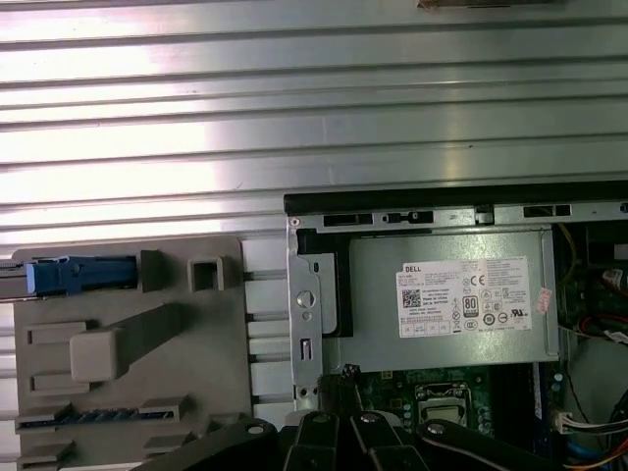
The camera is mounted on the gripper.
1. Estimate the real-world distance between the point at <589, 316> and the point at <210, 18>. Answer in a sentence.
A string stretched from the point at <589, 316> to the point at <210, 18> would measure 44.6 centimeters.
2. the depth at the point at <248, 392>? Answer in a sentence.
Measured from the camera, the point at <248, 392> is 36.7 centimeters away.
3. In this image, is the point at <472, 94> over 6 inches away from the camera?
yes
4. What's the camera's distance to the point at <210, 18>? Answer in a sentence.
From the viewpoint of this photo, the point at <210, 18> is 38.1 centimeters away.
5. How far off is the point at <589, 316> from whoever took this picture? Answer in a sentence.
The distance between the lens and the point at <589, 316> is 33.0 centimeters.
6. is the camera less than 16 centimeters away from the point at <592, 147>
no
